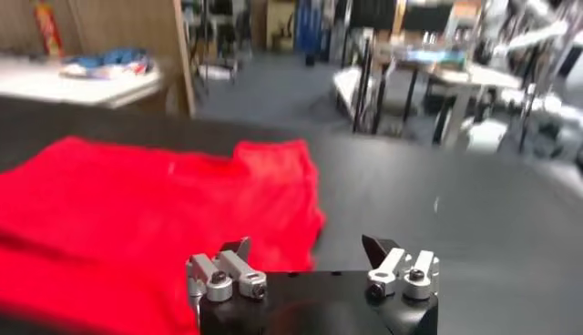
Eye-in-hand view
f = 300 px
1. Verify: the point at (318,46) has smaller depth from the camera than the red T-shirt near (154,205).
no
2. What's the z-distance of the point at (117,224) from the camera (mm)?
I'd estimate 379mm.
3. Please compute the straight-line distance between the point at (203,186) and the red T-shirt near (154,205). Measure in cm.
About 7.6cm apart.
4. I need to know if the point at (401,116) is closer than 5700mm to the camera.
yes
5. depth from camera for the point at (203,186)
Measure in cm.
Somewhere near 46.4cm.
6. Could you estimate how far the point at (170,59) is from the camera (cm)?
Depth: 129.3cm.
